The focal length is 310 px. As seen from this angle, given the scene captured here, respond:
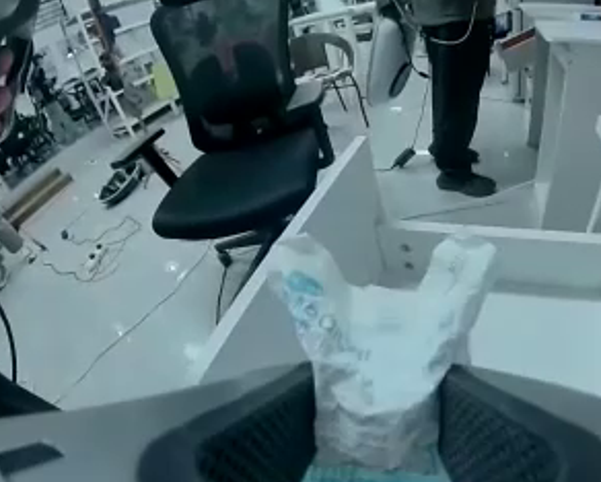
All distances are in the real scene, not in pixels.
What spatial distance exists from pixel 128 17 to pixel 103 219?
3.391 metres

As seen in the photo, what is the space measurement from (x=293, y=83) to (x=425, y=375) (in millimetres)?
1097

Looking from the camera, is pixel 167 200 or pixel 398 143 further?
pixel 398 143

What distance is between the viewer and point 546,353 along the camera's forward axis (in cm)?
24.6

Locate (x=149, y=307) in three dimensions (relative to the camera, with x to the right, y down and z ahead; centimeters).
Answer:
(-68.2, 30.2, 138.7)

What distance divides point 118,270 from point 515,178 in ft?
6.892

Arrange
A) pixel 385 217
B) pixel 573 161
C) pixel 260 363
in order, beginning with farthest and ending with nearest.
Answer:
pixel 573 161, pixel 385 217, pixel 260 363

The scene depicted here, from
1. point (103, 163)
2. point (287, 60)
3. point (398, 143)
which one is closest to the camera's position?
point (287, 60)

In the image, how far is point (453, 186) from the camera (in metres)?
1.291

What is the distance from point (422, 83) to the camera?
2484 mm

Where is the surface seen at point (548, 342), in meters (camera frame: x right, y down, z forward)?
(0.249, 0.114, 0.251)

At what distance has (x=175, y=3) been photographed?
88.9cm

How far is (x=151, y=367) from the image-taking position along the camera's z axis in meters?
1.149

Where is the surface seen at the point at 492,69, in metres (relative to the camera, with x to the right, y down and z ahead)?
(1.807, -1.675, 2.336)

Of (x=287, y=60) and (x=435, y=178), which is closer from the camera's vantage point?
(x=287, y=60)

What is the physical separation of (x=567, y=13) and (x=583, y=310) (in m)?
1.249

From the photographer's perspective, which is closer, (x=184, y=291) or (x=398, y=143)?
(x=184, y=291)

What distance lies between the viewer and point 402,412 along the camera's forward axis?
0.091 metres

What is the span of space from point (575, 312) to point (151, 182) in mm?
2639

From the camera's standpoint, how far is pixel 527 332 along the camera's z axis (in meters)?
0.269

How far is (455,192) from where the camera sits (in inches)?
50.65

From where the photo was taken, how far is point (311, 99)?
73.1cm

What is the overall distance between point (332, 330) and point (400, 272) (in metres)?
0.310
